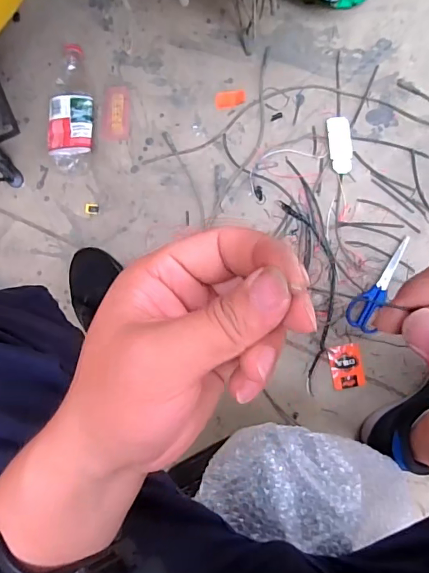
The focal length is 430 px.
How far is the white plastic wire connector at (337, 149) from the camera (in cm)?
71.4
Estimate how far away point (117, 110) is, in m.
0.738
